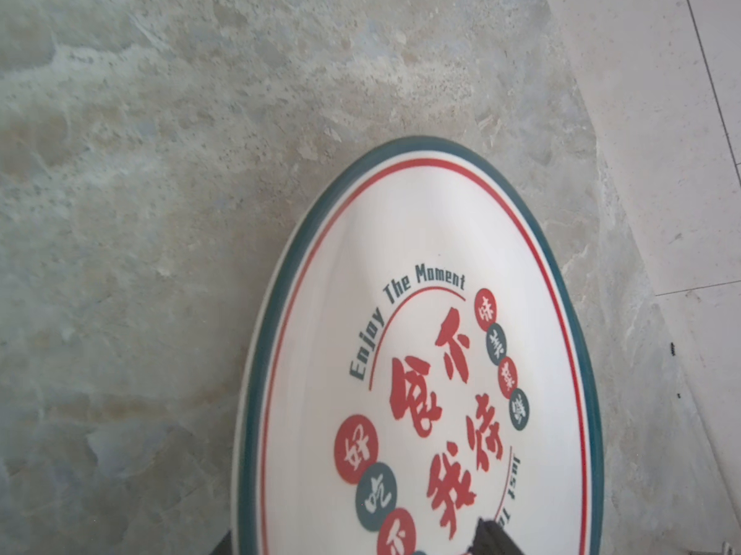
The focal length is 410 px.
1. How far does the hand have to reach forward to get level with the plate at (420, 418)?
6.2 cm
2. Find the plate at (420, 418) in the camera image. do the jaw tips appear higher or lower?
lower
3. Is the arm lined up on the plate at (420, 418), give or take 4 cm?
yes
